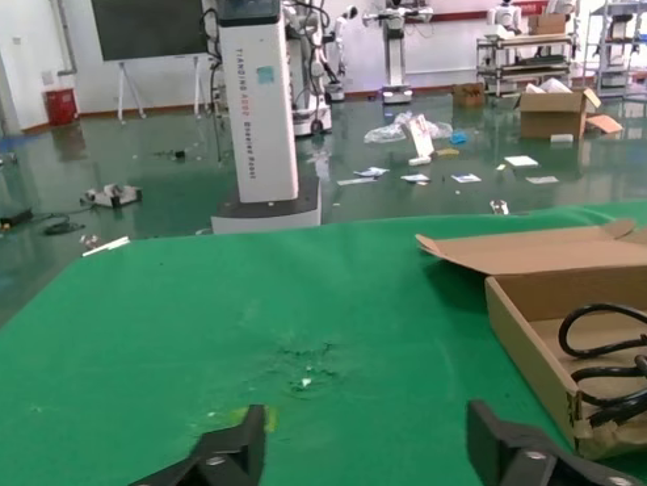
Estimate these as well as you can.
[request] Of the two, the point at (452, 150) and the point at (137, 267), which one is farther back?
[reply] point at (452, 150)
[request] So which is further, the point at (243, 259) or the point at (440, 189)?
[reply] point at (440, 189)
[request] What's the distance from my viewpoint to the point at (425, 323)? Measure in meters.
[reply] 0.54
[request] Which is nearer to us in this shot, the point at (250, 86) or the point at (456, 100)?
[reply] point at (250, 86)
